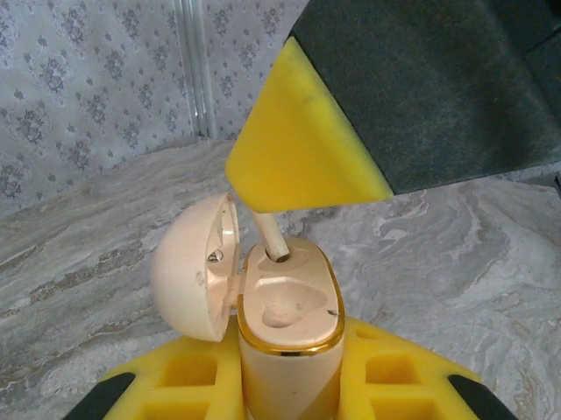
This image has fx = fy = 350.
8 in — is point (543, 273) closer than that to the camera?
nope
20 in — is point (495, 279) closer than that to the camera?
yep
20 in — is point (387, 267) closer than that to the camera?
yep
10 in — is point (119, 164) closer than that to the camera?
nope
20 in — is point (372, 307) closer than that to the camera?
yep
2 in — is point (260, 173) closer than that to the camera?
nope
